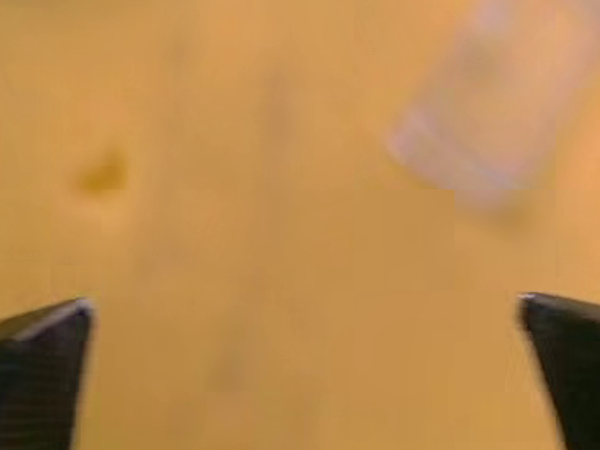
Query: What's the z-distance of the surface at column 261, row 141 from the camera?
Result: 183 mm
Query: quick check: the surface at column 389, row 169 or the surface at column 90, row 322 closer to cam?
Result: the surface at column 90, row 322
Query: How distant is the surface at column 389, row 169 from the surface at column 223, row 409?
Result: 87 mm
